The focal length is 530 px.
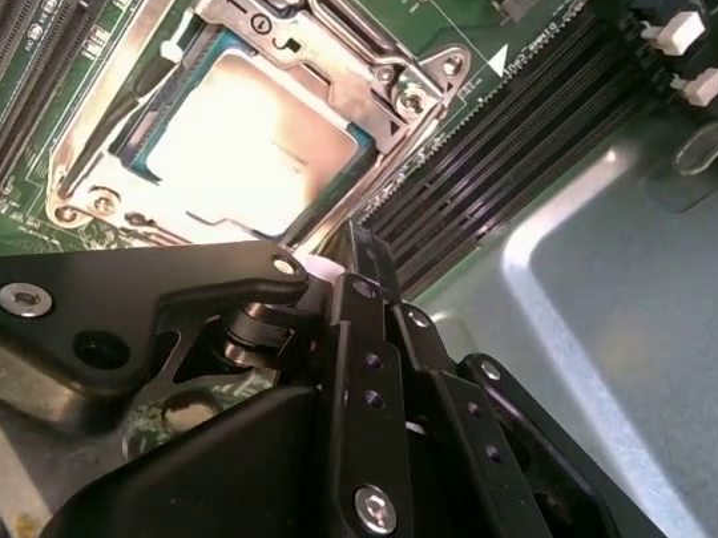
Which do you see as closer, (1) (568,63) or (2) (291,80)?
(2) (291,80)

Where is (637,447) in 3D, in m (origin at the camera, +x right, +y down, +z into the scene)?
(0.070, 0.045, 0.133)

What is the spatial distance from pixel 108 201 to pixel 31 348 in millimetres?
80

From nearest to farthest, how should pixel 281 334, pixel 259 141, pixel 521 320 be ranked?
pixel 281 334 → pixel 259 141 → pixel 521 320

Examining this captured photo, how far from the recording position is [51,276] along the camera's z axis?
7.2 centimetres

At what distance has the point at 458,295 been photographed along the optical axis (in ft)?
0.617

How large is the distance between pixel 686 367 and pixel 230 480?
0.120 metres

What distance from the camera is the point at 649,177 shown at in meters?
0.159

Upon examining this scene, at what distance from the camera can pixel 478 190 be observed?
164mm

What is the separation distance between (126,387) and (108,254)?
28mm

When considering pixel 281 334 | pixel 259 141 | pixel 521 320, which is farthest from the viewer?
pixel 521 320

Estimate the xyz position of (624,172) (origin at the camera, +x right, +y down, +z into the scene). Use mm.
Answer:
(82, -30, 166)

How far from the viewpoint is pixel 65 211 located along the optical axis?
137mm

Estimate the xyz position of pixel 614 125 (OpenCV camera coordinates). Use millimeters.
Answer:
(75, -42, 157)

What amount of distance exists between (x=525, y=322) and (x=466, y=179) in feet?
0.160

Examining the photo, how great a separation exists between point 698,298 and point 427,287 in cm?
8.1

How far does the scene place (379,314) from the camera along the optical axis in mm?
109

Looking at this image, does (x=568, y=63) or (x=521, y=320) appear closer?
(x=568, y=63)

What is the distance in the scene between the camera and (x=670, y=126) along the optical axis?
0.157m

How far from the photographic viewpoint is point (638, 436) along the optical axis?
0.134 m

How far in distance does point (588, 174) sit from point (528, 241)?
2.8cm

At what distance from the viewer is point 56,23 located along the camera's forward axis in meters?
0.105
